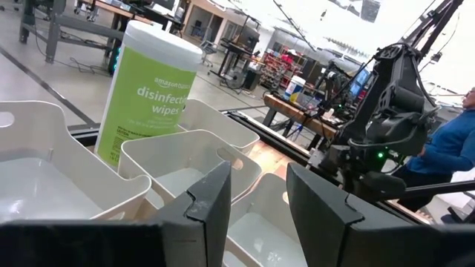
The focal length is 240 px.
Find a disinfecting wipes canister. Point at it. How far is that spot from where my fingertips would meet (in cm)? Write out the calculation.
Where the fingertips would meet: at (261, 177), depth: about 11.0 cm
Disinfecting wipes canister: at (159, 58), depth: about 29.6 cm
Forward = object depth - fingertip depth = 29.6 - 11.0 = 18.6 cm
Right of the fingertips: about -10.9 cm
Down from the fingertips: about -11.5 cm
Distance = sqrt(forward^2 + right^2 + down^2) = sqrt(18.6^2 + (-10.9)^2 + (-11.5)^2) = 24.4 cm
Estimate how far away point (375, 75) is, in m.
0.677
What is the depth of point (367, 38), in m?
4.441
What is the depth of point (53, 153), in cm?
31.4
